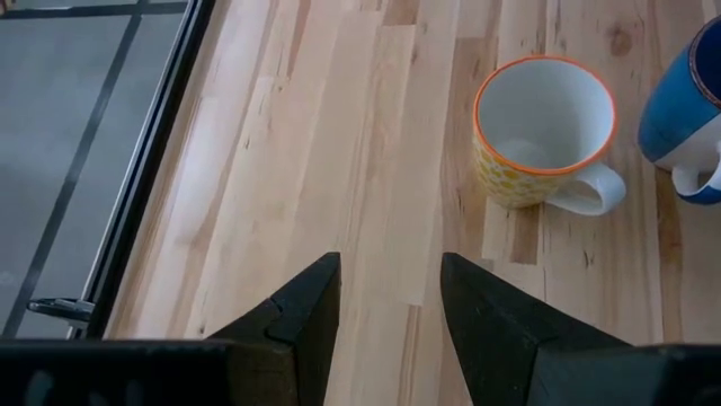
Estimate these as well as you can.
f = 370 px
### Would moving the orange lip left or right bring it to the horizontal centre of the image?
left

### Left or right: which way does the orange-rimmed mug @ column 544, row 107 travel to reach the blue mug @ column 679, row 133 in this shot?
right

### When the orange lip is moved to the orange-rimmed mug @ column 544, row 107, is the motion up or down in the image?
up

